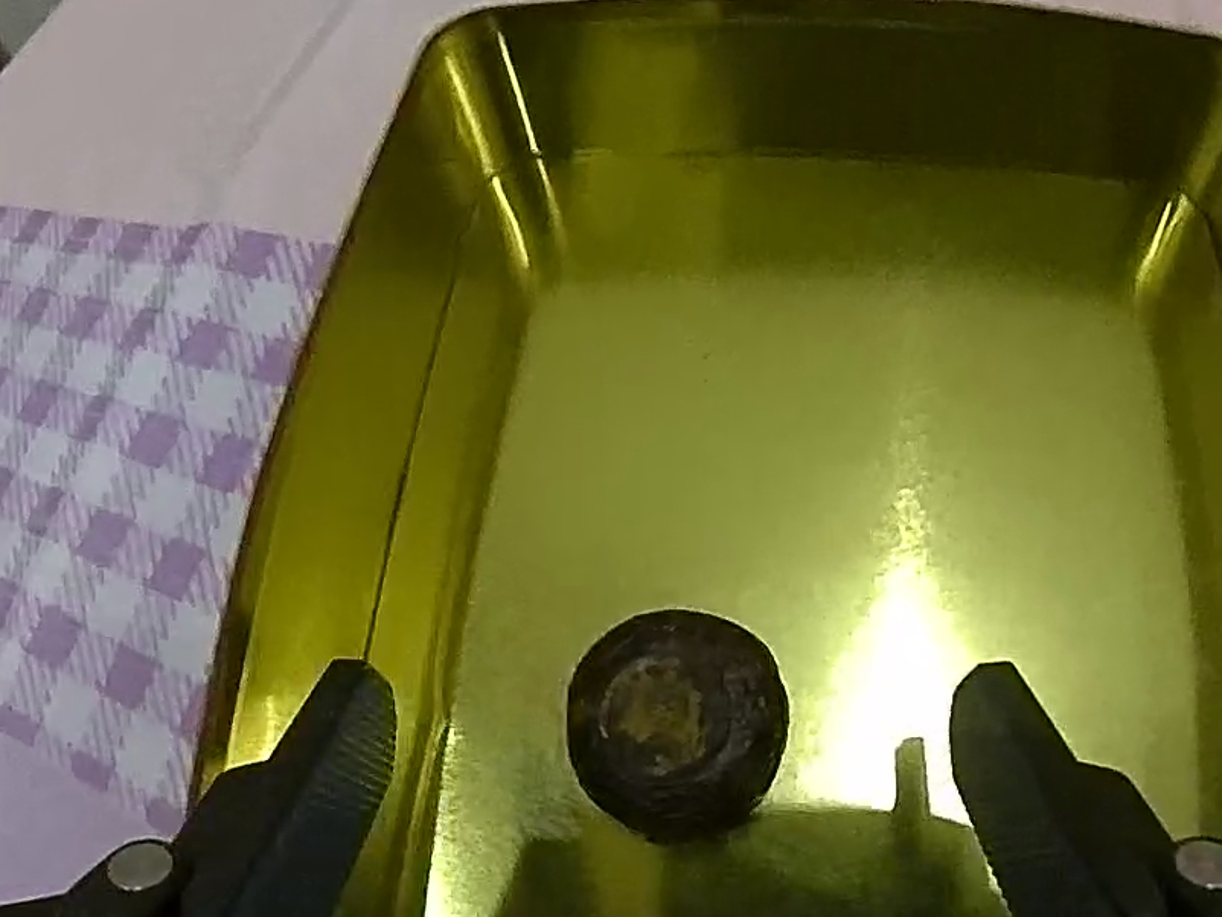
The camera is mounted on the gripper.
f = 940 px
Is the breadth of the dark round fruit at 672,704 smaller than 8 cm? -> yes
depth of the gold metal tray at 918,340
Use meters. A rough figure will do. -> 0.19 m
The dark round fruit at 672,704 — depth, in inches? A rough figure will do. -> 5 in
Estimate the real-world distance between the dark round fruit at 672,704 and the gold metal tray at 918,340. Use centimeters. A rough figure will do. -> 9 cm
